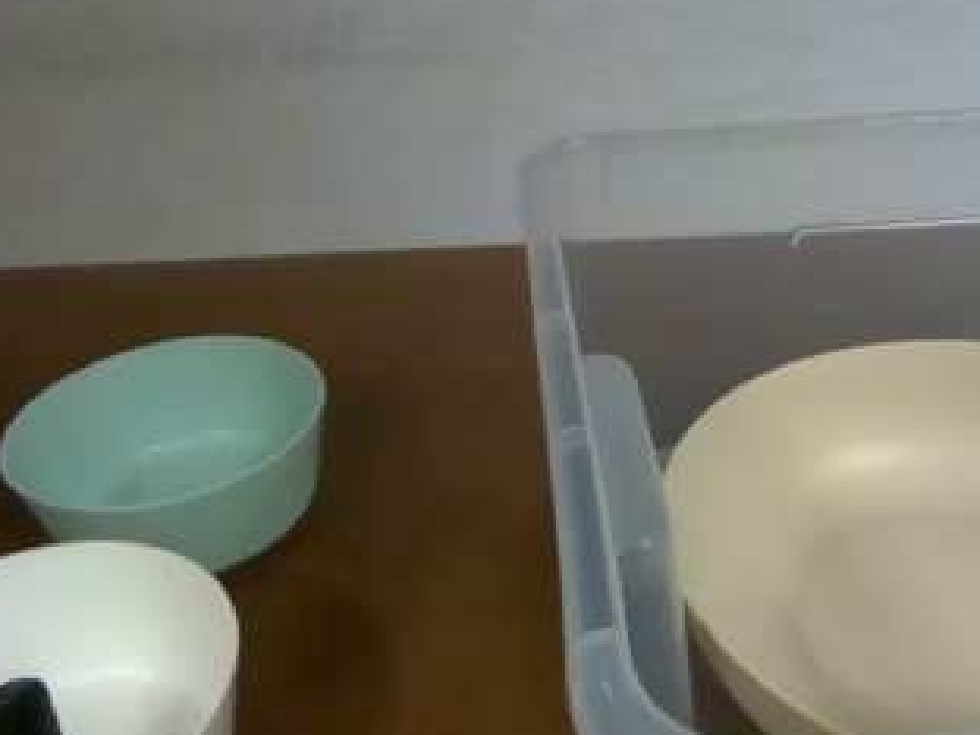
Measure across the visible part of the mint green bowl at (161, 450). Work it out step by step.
Physical size ~ 11.5 cm
Opposite edges: (5, 436), (315, 460)
Size in the image = sqrt((315 - 5)**2 + (460 - 436)**2) = 311 px
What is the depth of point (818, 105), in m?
0.589
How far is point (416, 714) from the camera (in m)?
0.314
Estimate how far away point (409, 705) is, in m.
0.318
